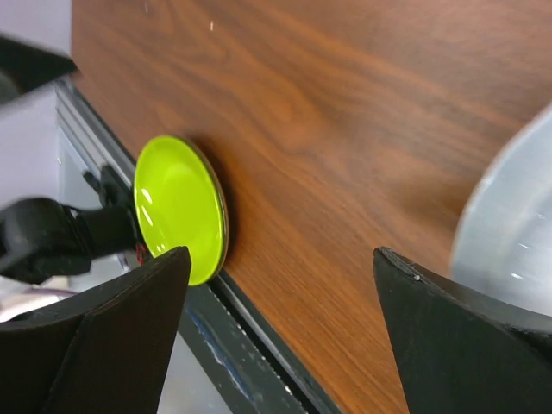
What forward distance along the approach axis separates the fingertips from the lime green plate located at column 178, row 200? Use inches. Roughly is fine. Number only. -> 6
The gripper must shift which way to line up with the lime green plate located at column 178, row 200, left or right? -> left
